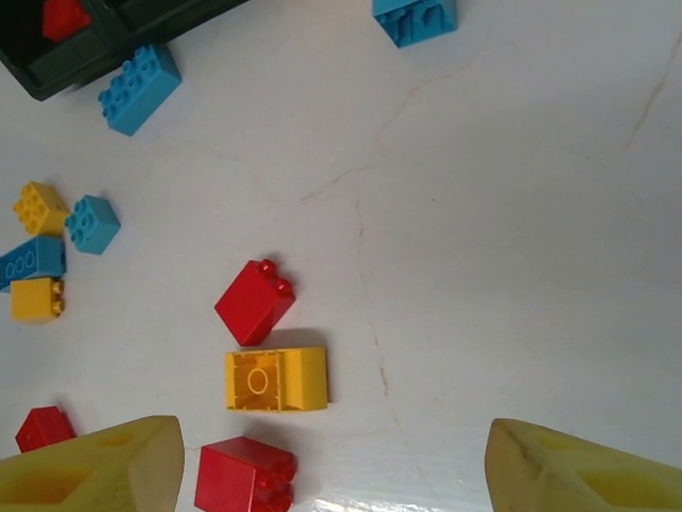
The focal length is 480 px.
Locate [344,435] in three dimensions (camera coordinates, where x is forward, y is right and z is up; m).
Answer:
(0.240, 0.002, -0.091)

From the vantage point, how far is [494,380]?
20.7cm

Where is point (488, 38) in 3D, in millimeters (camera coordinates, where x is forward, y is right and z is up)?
(231, 70, 104)

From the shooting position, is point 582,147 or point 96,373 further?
point 96,373

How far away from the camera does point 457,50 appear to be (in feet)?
0.781

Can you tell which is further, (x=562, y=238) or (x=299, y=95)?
(x=299, y=95)

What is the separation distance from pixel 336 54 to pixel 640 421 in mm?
233

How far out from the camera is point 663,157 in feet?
0.617

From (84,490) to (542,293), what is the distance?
0.185 meters

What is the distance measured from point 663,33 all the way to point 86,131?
400mm

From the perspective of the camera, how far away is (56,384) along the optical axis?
37.4 centimetres

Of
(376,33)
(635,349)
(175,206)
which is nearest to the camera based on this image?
(635,349)

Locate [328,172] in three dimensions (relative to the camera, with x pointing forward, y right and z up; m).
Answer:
(0.267, -0.007, 0.046)

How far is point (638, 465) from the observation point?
0.072m

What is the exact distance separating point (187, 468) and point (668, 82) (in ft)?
1.041

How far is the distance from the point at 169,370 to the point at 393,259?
0.172 meters

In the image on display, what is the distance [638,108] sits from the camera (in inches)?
7.66

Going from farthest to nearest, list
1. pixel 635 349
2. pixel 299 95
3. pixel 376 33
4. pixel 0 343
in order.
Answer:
pixel 0 343 → pixel 299 95 → pixel 376 33 → pixel 635 349

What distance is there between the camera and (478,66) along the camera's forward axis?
231 millimetres

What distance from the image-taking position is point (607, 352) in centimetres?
18.8

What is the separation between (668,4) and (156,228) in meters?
0.308

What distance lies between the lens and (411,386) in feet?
0.741
